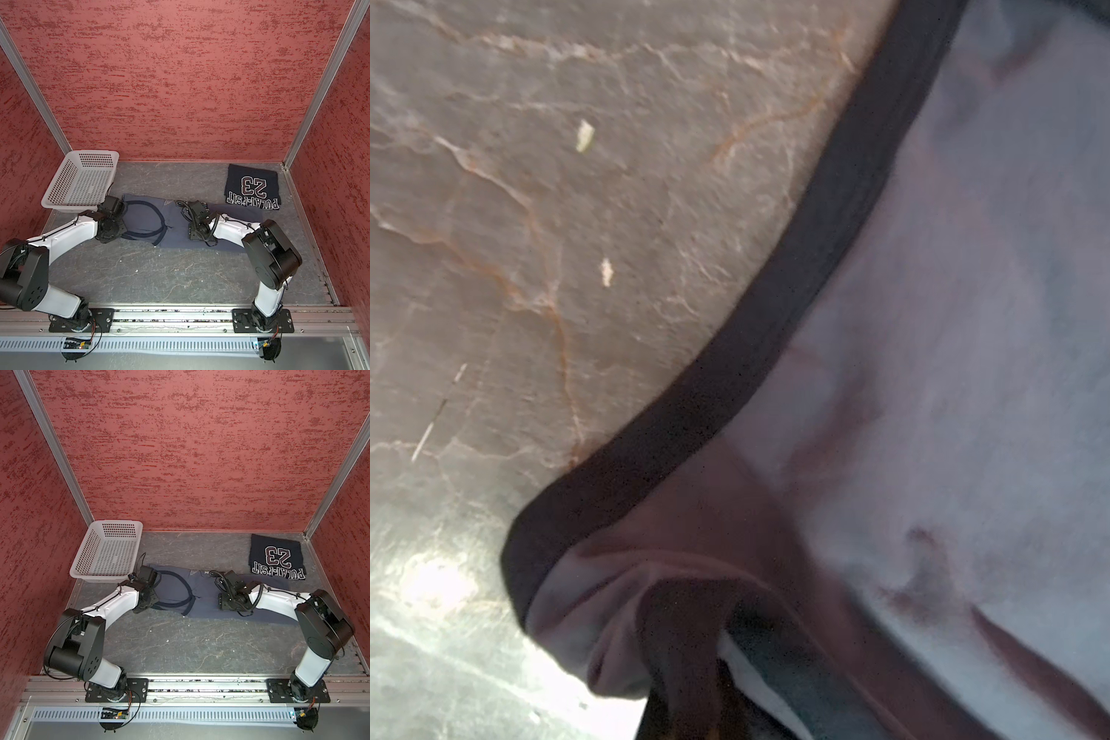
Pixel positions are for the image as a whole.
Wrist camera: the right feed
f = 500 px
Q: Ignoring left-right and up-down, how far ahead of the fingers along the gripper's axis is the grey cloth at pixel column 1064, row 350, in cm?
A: 5.7 cm along the approach axis.
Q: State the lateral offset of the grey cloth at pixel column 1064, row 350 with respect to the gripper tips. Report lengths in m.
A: Approximately 0.095 m right.
